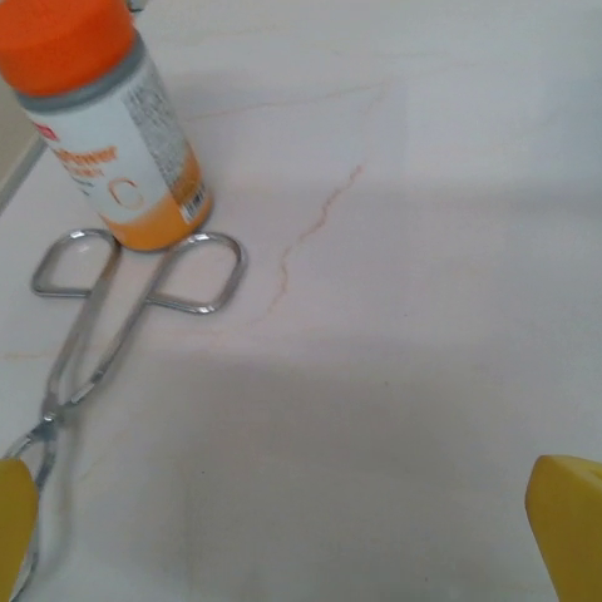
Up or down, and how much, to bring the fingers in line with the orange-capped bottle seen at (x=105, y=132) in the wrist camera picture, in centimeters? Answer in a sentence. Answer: In the gripper's frame, the orange-capped bottle seen at (x=105, y=132) sits relative to its pointing line, up or down, at 4.8 cm up.
